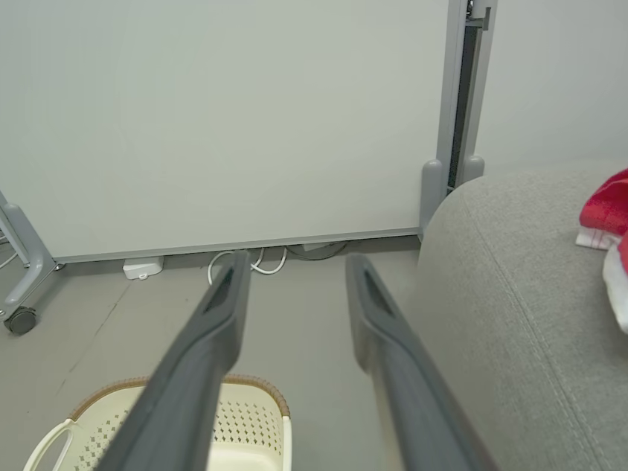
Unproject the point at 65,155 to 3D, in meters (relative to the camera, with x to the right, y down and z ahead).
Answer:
(-0.521, -0.169, 0.740)

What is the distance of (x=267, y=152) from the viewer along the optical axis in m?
0.73

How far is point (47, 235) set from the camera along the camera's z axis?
2.819 ft

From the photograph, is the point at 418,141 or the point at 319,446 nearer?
the point at 319,446

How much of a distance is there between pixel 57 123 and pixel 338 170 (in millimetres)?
568

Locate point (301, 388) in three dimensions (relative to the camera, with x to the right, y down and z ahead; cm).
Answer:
(-2.2, 26.6, 62.3)

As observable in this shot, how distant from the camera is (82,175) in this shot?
2.510 feet

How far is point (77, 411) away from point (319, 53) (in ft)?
2.14

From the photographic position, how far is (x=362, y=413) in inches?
22.62

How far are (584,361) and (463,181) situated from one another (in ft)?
1.89

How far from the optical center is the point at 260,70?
0.65 m

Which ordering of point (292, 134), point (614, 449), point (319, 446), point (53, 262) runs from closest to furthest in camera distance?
point (614, 449) < point (319, 446) < point (292, 134) < point (53, 262)

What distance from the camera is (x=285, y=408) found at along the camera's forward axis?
0.42 meters

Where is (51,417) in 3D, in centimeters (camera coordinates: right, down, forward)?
(-47.0, 32.7, 61.4)

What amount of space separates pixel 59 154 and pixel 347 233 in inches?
25.18

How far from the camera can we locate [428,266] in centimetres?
48.5

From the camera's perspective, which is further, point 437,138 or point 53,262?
point 53,262

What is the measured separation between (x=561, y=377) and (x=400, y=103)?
1.818ft

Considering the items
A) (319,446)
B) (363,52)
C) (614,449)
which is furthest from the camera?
(363,52)

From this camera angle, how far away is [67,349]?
0.74 meters

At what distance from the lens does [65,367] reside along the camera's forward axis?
0.70 meters

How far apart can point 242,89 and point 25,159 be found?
50.2 cm

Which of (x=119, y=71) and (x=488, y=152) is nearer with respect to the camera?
(x=119, y=71)
